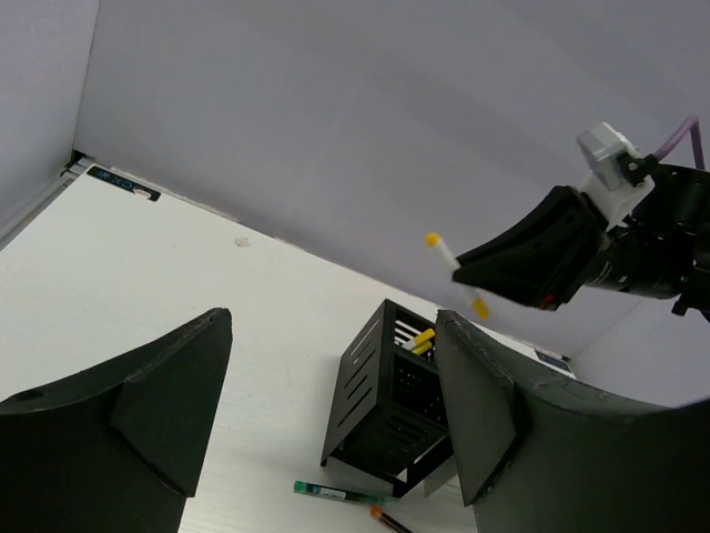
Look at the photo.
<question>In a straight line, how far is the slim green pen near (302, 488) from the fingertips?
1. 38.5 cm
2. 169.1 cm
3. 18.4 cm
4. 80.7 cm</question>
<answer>1</answer>
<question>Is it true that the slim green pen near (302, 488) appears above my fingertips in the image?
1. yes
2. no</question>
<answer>2</answer>
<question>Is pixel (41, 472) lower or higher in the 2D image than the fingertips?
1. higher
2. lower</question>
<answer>2</answer>
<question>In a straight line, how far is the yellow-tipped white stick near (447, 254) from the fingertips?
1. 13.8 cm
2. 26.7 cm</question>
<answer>2</answer>
